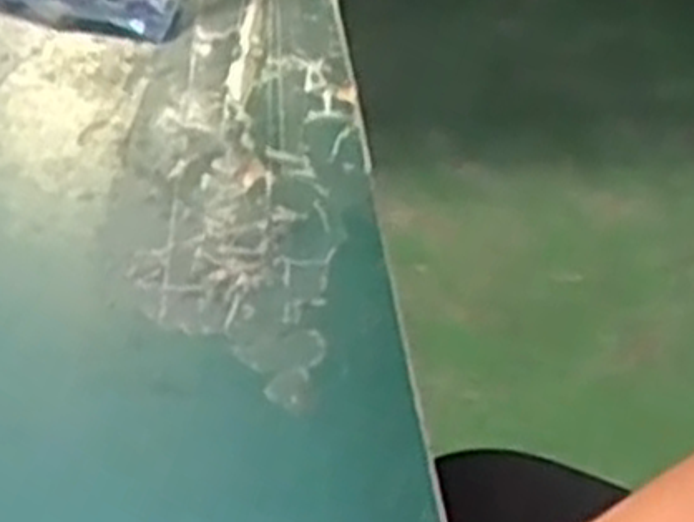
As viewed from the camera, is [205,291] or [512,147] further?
[512,147]

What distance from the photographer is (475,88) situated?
174.4cm

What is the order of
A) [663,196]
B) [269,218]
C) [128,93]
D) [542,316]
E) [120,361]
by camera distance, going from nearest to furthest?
1. [120,361]
2. [269,218]
3. [128,93]
4. [542,316]
5. [663,196]

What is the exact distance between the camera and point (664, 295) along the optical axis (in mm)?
1490

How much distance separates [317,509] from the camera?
36.1cm

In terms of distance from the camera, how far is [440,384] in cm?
136.2

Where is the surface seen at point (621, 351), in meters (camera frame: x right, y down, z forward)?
(0.317, 0.104, 1.431)

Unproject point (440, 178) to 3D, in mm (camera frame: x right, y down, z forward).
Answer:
(124, -109, 1626)

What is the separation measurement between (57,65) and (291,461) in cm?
22.6

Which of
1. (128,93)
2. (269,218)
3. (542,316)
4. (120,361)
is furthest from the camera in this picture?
(542,316)

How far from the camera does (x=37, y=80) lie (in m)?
0.508

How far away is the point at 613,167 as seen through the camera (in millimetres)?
1642

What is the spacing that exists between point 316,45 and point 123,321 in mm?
178

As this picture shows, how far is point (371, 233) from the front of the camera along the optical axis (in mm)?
447

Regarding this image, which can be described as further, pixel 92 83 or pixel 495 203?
pixel 495 203

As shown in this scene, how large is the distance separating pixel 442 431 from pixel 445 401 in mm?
35

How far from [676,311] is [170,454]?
118.3 cm

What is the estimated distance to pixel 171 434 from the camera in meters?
0.383

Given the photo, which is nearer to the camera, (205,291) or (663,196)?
(205,291)

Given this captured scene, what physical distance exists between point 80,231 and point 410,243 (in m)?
1.091

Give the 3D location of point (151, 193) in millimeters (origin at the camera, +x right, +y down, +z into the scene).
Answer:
(-74, -25, 461)

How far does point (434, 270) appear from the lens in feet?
4.948

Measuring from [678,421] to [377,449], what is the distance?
108.3cm
